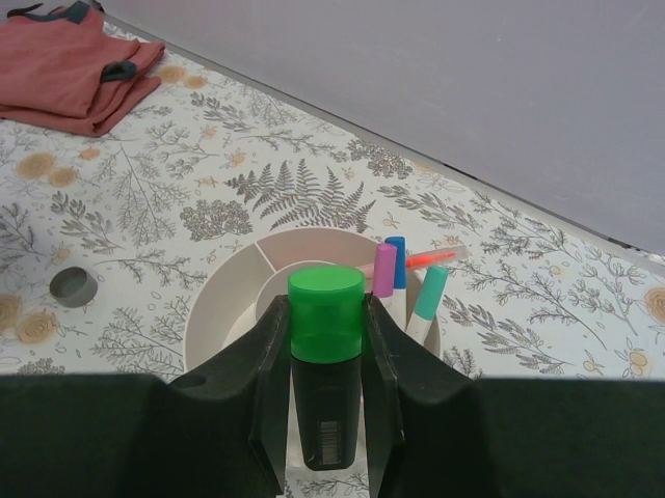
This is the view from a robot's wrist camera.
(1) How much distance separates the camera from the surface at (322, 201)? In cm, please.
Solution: 41.5
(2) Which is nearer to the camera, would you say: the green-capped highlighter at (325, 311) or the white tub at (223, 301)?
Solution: green-capped highlighter
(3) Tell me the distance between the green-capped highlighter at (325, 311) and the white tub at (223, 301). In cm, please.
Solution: 15.9
